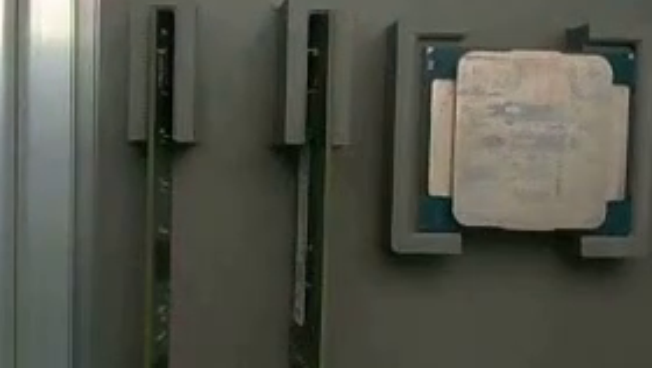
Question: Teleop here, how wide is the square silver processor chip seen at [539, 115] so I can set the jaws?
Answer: 0.043 metres

